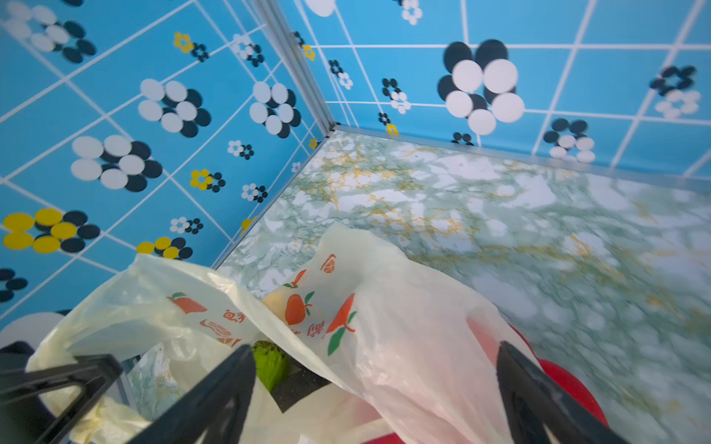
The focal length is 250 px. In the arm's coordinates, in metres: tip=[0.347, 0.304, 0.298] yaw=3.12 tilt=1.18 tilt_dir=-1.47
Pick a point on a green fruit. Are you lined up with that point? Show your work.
Green fruit: pixel (270, 356)
Spot straight below the gripper: (418, 393)
Offset right in the image ≈ -0.226 m
Offset up in the image ≈ 0.062 m
Image right, in the arm's axes = (cos(yaw), sin(yaw)) = (cos(3.12), sin(3.12)) = (-1.000, 0.022)
Image up, in the arm's axes = (-sin(yaw), cos(yaw)) = (-0.022, -1.000)
Move = offset right × image right + offset up × image up = -0.226 × (-1.000, 0.022) + 0.062 × (-0.022, -1.000) = (0.225, -0.067) m
Goal = tip + move = (0.347, 0.304) + (0.225, -0.067) = (0.572, 0.237) m
Distance to move = √(0.225² + (-0.067)²) = 0.235 m
Lined up (within 0.02 m)? 0.235 ≥ 0.02, so no
